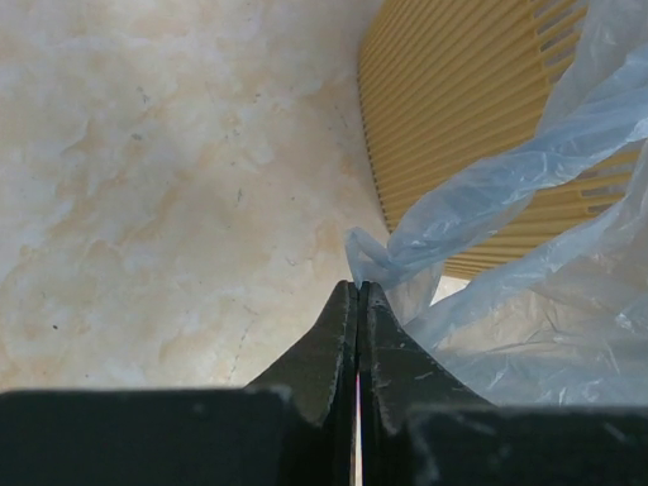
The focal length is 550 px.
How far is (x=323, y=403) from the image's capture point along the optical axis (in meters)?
0.072

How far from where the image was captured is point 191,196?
33.5cm

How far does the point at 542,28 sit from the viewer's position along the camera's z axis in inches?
7.01

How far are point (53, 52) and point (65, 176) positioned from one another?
72 millimetres

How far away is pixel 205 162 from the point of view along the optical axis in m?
0.338

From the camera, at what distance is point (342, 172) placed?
361 millimetres

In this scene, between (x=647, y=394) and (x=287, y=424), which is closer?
(x=287, y=424)

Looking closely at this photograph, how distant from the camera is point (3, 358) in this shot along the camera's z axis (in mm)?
307

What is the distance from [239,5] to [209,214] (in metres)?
0.135

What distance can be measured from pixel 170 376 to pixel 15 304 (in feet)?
0.302

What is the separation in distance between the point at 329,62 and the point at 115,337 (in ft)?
0.709

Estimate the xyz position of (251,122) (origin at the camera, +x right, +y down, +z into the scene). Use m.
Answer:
(-0.045, -0.076, 0.345)

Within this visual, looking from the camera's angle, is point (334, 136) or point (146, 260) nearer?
point (146, 260)

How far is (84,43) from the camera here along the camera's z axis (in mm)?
321

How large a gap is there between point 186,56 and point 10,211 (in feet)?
0.439

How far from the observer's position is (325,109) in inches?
14.12

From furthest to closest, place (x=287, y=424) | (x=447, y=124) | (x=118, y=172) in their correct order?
(x=118, y=172)
(x=447, y=124)
(x=287, y=424)

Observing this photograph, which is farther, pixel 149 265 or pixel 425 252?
pixel 149 265

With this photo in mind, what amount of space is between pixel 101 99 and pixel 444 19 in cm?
20.2

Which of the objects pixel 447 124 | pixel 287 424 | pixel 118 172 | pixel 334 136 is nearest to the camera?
pixel 287 424

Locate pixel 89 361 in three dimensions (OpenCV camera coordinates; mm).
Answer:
(-131, 66, 318)

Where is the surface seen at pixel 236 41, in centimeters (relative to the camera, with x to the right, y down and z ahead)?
(-5.5, -12.8, 34.5)

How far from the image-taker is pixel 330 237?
1.172 feet
